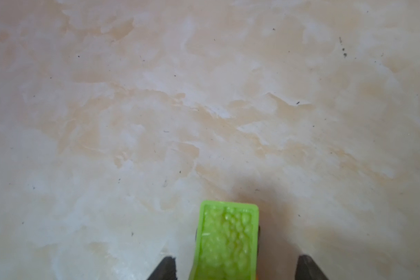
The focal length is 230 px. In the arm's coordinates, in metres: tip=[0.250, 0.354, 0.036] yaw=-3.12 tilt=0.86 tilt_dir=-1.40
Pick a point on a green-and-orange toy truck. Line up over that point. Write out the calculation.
Green-and-orange toy truck: at (227, 254)
Going straight down, the gripper lands at: (232, 267)
Error right in the image ~ -0.002 m
Error up in the image ~ 0.005 m
Image right, in the arm's axes = (cos(yaw), sin(yaw)) = (cos(-3.12), sin(-3.12)) = (-1.000, -0.022)
Image up, in the arm's axes = (-sin(yaw), cos(yaw)) = (0.022, -1.000)
Move = error right * image right + error up * image up = -0.002 * (-1.000, -0.022) + 0.005 * (0.022, -1.000) = (0.002, -0.005) m
Target = tip + move = (0.250, 0.354) + (0.002, -0.005) = (0.252, 0.349) m
Length of the move = sqrt(0.002**2 + (-0.005)**2) = 0.005 m
Lined up before the move (within 0.02 m)? 0.005 < 0.02, so yes
